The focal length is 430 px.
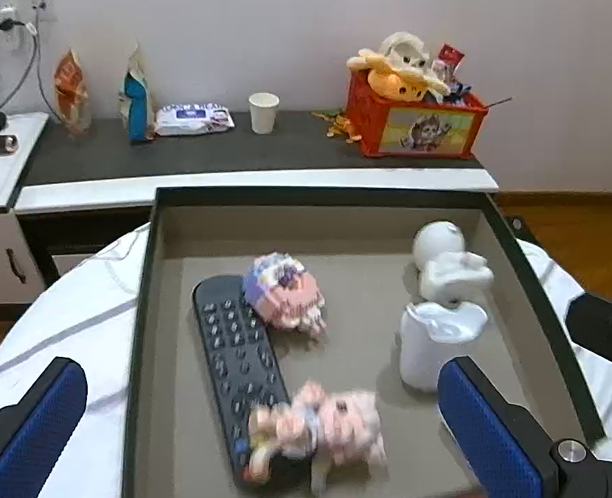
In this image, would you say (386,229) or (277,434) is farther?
(386,229)

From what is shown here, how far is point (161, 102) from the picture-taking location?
3.469 ft

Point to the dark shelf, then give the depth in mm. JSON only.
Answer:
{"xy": [241, 153], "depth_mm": 981}

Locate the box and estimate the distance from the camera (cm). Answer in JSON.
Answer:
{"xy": [141, 335], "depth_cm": 23.2}

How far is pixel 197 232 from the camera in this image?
0.330 m

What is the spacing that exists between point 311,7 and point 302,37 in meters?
0.087

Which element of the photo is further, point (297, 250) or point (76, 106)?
point (76, 106)

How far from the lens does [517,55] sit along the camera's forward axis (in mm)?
1172

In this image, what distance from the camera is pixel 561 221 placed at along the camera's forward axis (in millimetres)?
1692

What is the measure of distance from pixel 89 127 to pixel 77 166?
0.536 feet

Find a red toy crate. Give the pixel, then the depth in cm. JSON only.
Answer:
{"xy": [413, 122], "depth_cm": 99.4}

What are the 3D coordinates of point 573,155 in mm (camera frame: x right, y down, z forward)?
(1184, -389, 1567)

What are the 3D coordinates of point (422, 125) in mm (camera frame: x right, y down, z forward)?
(296, -304, 1008)

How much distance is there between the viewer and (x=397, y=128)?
1002 mm

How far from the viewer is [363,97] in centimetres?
102.5

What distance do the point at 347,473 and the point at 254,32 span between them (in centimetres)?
103.0

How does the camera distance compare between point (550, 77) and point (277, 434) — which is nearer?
point (277, 434)

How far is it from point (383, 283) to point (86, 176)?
2.570ft

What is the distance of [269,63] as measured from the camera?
1.055 m

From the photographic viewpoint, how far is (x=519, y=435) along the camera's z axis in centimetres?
7.6

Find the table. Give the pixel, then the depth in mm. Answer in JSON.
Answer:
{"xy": [61, 335], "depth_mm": 265}
